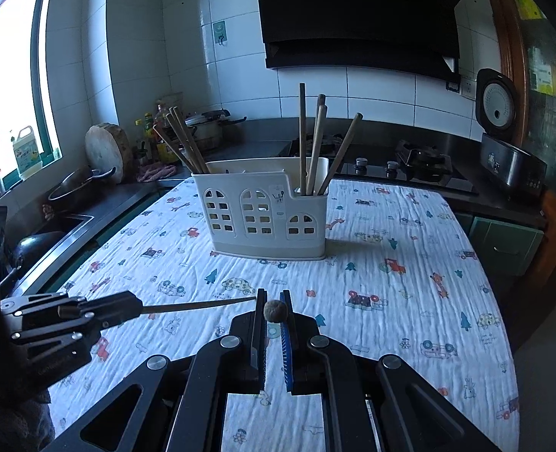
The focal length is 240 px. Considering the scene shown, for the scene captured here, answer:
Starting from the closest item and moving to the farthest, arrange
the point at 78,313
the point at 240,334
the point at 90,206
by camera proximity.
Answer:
the point at 240,334, the point at 78,313, the point at 90,206

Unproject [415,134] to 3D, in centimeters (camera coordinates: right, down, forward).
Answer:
(65.0, -44.0, 91.7)

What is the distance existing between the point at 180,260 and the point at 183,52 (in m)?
1.267

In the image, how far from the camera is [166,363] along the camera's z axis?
62mm

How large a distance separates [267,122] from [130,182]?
0.713m

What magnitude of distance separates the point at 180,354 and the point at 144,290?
14.4 cm

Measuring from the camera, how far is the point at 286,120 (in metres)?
1.082

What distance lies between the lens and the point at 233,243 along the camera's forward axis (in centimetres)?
37.3

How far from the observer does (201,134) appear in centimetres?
102.7

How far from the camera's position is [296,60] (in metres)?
0.865

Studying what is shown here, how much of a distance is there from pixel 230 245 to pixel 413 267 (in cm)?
29.9

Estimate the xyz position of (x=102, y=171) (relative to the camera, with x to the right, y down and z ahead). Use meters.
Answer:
(-0.817, -0.270, 0.860)

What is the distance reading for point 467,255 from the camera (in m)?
0.327

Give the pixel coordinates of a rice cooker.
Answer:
(508, 146)

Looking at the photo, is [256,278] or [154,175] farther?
[154,175]

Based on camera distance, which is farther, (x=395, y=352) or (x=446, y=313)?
(x=446, y=313)

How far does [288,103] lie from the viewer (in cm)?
105.3

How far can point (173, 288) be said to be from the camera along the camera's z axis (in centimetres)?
32.7
